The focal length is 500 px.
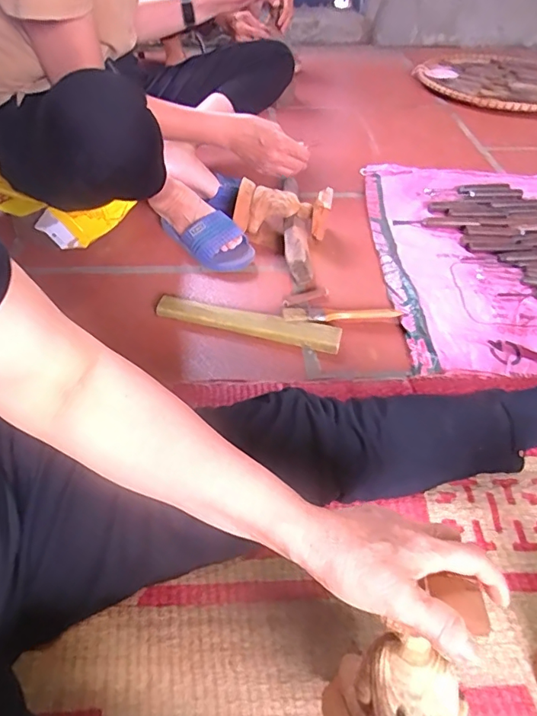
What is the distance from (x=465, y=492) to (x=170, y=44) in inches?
50.19

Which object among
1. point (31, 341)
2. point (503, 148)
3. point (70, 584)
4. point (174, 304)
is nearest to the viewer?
point (31, 341)

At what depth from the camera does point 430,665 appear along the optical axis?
360 mm

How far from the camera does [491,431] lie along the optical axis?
56.0cm

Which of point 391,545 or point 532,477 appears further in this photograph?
point 532,477

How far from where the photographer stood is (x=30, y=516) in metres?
0.429

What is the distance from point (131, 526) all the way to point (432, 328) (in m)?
0.513

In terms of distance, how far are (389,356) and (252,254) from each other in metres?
0.296

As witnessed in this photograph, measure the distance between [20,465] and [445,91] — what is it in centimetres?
146.0

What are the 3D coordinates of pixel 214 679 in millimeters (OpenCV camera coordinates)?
(-49, 285, 461)

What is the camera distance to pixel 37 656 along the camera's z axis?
1.520 ft

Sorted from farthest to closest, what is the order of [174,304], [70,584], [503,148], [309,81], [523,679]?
[309,81], [503,148], [174,304], [523,679], [70,584]

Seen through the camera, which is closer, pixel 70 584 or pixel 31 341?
pixel 31 341

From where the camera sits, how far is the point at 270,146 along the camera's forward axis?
0.708 metres

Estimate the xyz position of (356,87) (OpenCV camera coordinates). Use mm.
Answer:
(274, -846, 1505)

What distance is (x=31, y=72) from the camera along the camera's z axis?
679 millimetres

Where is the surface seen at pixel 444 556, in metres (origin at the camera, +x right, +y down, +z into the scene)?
(0.118, 0.132, 0.348)

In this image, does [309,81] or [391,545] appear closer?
[391,545]

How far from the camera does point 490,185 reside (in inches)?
41.43

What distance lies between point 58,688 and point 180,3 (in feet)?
3.484

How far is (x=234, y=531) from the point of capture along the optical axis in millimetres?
361

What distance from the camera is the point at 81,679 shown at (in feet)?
1.489

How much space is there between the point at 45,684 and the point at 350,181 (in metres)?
1.014
